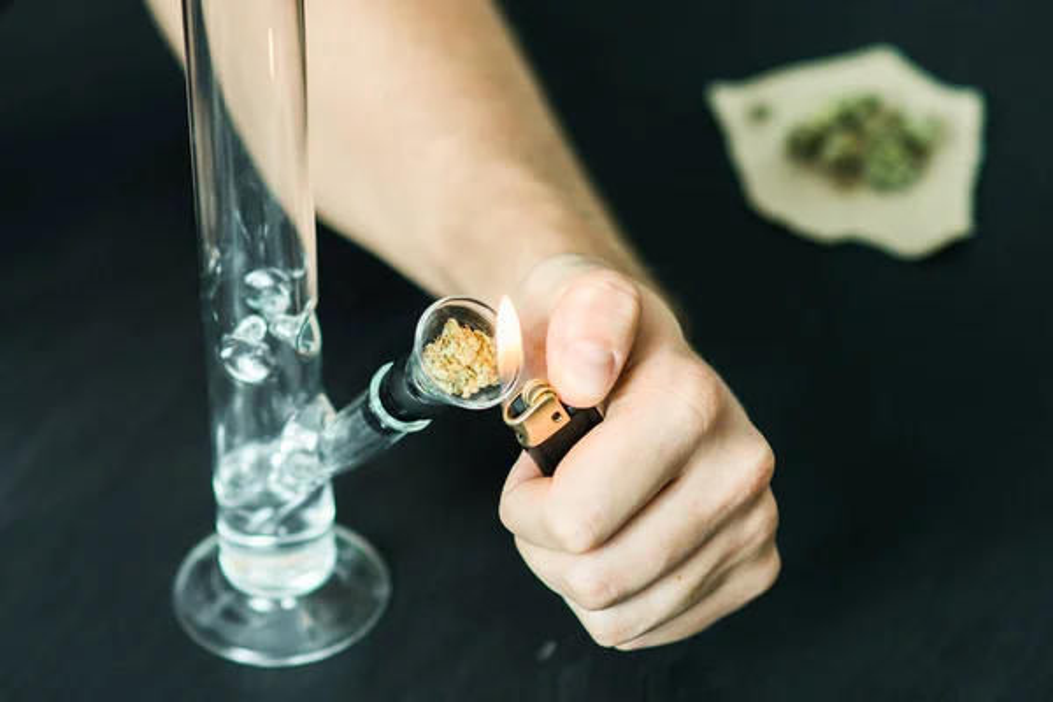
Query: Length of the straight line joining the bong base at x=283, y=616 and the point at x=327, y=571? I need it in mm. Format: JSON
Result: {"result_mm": 23}
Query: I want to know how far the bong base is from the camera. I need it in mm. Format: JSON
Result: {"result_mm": 773}
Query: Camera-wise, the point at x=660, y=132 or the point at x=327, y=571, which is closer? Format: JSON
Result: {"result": "point at x=327, y=571"}
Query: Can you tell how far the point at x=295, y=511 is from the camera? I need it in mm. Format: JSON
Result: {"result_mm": 759}
